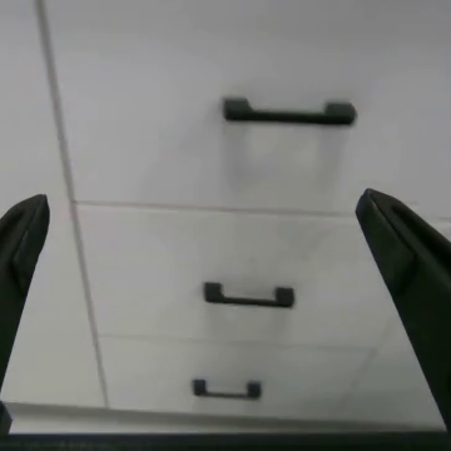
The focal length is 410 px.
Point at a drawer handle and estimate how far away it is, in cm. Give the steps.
Pixel: (337, 114)
Edge pixels: (223, 109), (355, 114)
Size in pixels = √((355 − 223)² + (114 − 109)²) = 132 px
True size ≈ 10.5 cm
Distance from the camera = focal length × true size / size in pixels = 410 × 10.5 / 132 = 32.6 cm
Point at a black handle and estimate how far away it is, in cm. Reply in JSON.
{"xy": [201, 392], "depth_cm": 59.7}
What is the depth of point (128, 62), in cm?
30.7
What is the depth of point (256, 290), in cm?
46.9
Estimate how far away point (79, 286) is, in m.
0.459
